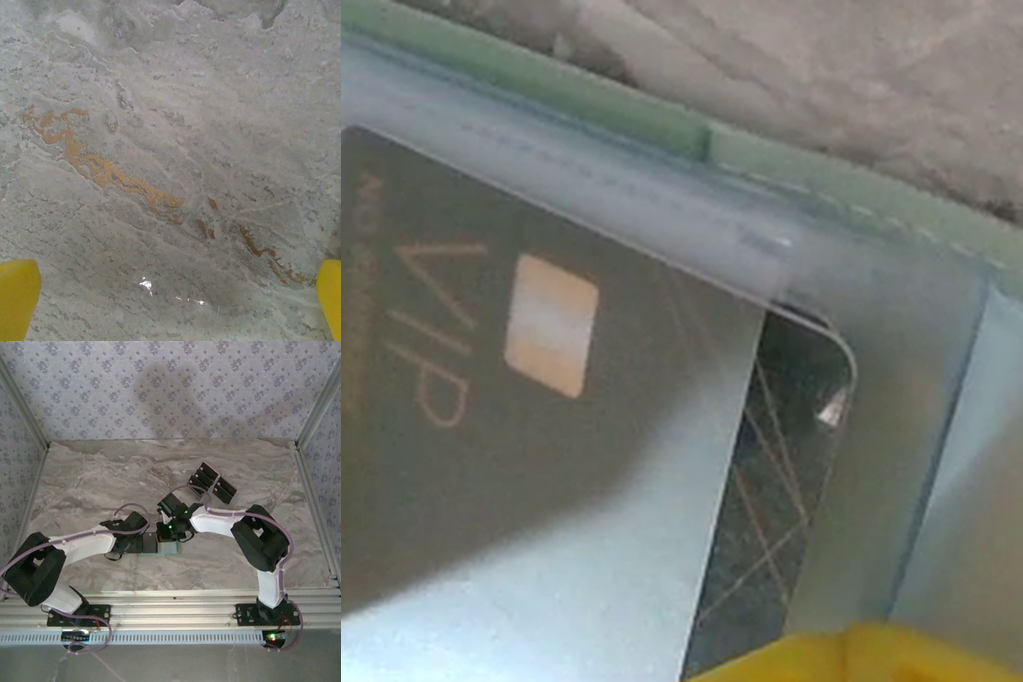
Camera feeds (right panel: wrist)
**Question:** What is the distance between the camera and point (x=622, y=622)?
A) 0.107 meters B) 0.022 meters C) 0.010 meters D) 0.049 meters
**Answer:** A

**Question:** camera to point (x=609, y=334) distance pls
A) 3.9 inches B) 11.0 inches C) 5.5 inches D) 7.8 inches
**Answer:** A

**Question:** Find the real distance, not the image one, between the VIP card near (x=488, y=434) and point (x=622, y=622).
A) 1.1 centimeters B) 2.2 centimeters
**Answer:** B

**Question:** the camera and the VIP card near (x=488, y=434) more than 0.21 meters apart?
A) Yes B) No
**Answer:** B

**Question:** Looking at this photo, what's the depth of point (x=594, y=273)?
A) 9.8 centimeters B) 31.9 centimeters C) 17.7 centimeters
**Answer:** A

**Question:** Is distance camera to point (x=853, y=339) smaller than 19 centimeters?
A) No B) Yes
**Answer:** B

